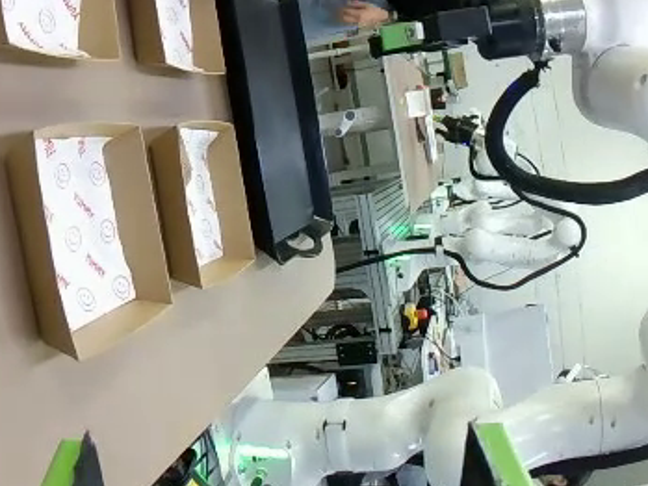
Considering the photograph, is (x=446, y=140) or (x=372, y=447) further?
(x=446, y=140)

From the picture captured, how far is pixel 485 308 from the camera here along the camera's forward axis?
2936 mm

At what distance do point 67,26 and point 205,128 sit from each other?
0.704 feet

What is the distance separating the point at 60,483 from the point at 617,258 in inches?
168.68

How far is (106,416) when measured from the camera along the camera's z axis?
1.486ft

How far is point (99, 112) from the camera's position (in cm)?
48.7

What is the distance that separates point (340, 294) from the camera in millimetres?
2625

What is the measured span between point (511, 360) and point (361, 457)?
5.820 feet

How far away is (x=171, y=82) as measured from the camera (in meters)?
0.608

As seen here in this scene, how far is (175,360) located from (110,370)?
0.101m

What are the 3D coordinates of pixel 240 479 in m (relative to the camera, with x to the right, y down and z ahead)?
(-0.117, 0.339, 0.919)

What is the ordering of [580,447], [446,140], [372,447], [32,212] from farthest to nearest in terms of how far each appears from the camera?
[446,140] > [372,447] > [580,447] > [32,212]

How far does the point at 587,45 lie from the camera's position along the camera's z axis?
0.650 m

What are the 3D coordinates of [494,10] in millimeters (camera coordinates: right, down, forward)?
(172, -231, 631)

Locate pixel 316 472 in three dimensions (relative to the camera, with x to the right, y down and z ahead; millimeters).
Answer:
(-9, 345, 974)

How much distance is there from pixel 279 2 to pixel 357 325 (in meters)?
1.811

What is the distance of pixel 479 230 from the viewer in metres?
2.679

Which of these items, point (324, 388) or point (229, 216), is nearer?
point (229, 216)

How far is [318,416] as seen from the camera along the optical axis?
976mm

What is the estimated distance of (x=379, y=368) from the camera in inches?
105.45

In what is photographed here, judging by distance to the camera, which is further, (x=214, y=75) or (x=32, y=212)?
(x=214, y=75)

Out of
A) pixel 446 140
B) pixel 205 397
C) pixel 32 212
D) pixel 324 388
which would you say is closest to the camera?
pixel 32 212

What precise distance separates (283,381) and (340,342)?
0.878 feet
